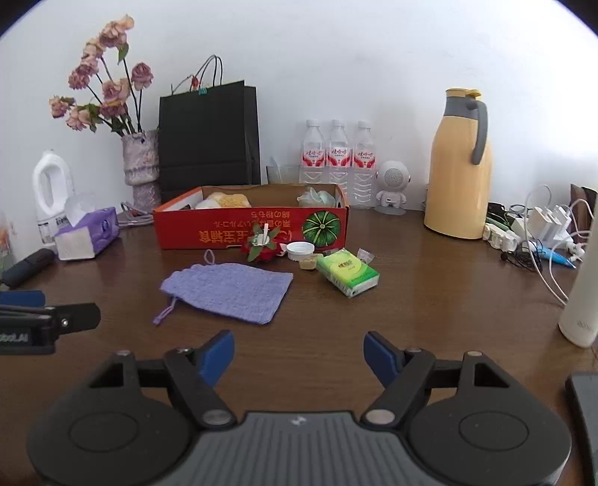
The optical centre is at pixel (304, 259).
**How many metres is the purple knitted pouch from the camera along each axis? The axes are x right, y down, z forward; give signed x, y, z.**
(-0.084, 0.024, 0.318)

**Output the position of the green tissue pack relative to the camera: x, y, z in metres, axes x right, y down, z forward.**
(0.056, 0.003, 0.322)

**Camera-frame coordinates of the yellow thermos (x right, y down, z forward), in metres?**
(0.307, -0.200, 0.443)

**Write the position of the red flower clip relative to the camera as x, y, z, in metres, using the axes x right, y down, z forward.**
(-0.053, -0.031, 0.384)

